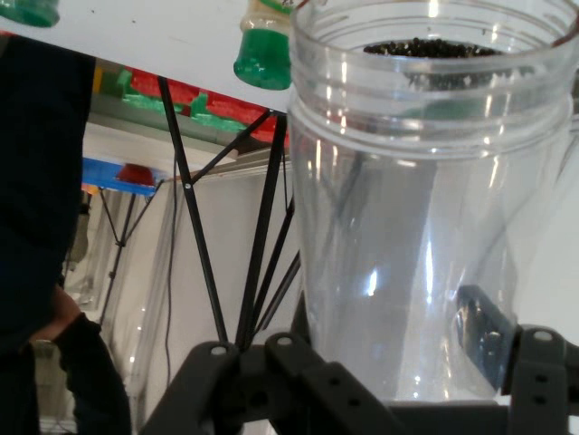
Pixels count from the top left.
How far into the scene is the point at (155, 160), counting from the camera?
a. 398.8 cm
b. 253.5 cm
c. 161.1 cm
c. 161.1 cm
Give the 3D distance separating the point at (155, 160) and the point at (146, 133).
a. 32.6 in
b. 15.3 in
b. 15.3 in
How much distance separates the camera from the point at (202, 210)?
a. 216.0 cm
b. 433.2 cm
a. 216.0 cm
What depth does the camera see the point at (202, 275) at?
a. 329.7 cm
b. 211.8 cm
b. 211.8 cm
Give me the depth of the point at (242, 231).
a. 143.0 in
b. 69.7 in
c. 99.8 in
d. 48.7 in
b. 69.7 in
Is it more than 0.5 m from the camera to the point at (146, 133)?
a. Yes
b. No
a. Yes
